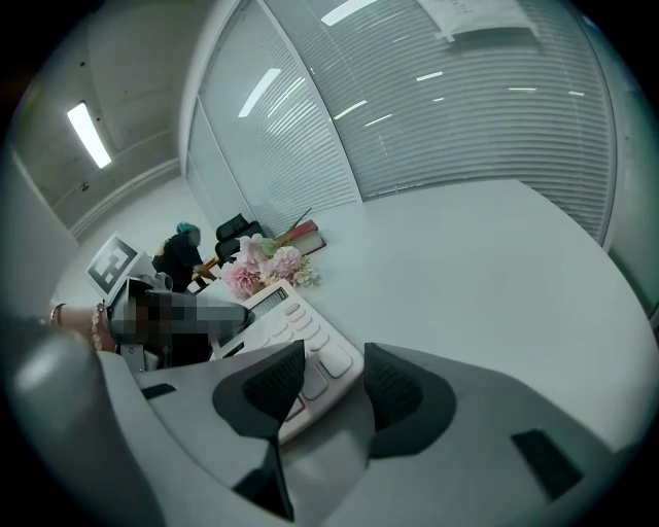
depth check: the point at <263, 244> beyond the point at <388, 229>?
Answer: Nope
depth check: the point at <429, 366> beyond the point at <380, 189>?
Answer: Nope
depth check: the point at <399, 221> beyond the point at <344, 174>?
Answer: Nope
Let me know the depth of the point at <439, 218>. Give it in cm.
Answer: About 26.5 centimeters
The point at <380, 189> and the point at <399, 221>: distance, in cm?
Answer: About 40.0 centimeters
